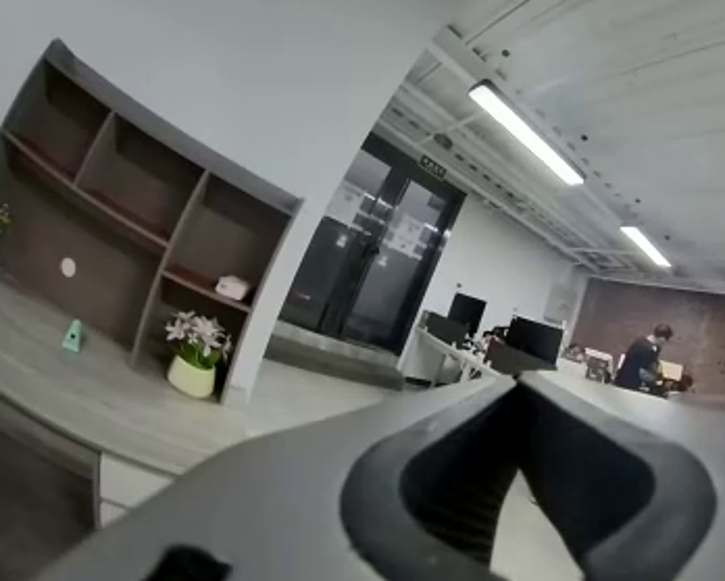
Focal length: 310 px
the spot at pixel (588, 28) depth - 1.00 meters
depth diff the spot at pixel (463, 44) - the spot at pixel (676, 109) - 0.61 meters
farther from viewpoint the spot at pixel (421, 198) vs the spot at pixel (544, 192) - The spot at pixel (421, 198)
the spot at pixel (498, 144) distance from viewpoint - 2.63 meters
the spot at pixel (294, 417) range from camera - 2.53 meters
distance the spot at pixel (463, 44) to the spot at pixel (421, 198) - 2.28 meters
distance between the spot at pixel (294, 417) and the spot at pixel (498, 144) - 2.97 meters
